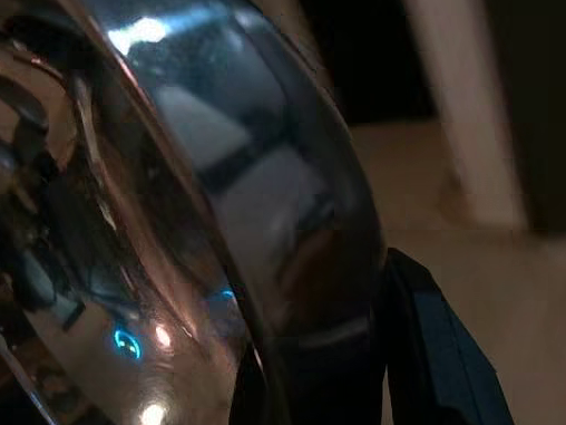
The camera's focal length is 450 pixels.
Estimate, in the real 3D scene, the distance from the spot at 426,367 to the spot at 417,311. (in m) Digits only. 0.010
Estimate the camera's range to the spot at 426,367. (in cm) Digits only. 6.7
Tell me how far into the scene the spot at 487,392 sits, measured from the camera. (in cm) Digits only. 6.8
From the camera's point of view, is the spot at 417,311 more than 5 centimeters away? yes
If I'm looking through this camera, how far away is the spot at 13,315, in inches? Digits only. 7.2
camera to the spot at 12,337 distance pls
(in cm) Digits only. 18.2
